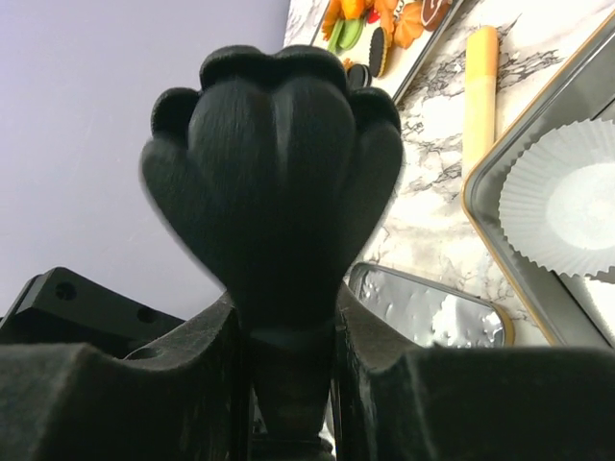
If I crop the image to keep only what lies left of the gripper, will the shiny silver lid still be in the crop? Return JSON.
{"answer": "no"}
Turning the photo upside down by spinning it 180 degrees, on which side would the shiny silver lid appear, left or right? Return JSON.
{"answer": "left"}
